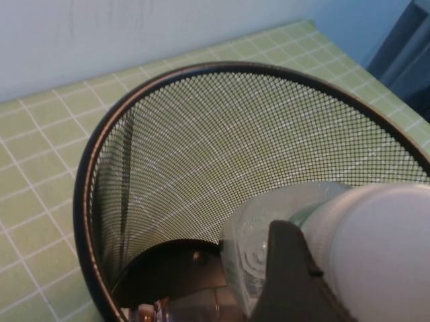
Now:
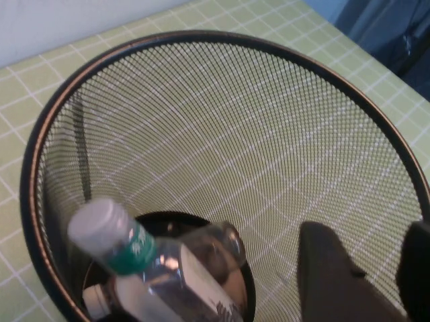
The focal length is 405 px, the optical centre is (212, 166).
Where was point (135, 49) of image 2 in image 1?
[183, 79]
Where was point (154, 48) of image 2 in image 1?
[201, 76]
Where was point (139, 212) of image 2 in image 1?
[165, 238]
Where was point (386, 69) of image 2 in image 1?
[418, 116]
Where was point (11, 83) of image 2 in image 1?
[55, 105]
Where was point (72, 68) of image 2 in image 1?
[113, 95]
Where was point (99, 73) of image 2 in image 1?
[146, 97]
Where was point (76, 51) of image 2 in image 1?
[118, 80]
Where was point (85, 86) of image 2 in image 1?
[135, 109]
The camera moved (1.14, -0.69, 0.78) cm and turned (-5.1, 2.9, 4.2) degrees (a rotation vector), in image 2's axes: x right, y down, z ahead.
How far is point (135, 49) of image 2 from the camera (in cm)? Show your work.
Same point in image 1: (183, 79)
Lens distortion: small
Without the rotation = (183, 79) rotated by (5.1, -2.9, -4.2) degrees = (154, 43)
Disparity in x = 154 - 135 = 19 px
Pixels from centre = 154 - 212 = -58 px
Depth = (focal length * move right - pixels from centre * move ahead) / disparity = (405 * 1.14 - (-58) * 0.78) / 19 = (461.7 - (-45.24)) / 19 = 506.94 / 19 = 26.7 cm
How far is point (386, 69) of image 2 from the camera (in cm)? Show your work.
Same point in image 1: (418, 116)
Lens distortion: small
Without the rotation = (418, 116) rotated by (5.1, -2.9, -4.2) degrees = (391, 66)
Disparity in x = 391 - 386 = 5 px, too small to triangulate
Estimated depth ≈ 73.0 cm
